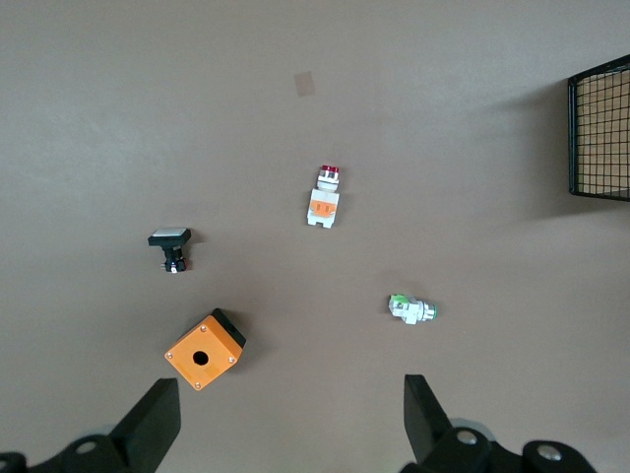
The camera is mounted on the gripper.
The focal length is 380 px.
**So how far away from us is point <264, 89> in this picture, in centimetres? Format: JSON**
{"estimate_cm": 51.1}

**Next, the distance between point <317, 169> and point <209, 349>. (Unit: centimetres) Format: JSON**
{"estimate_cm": 28.7}

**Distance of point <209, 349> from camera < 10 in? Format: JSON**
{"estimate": false}

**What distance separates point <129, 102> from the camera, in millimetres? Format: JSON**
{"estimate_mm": 519}

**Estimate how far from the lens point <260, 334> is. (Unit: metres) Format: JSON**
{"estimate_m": 0.582}

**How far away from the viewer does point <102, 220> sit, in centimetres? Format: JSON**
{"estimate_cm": 55.2}

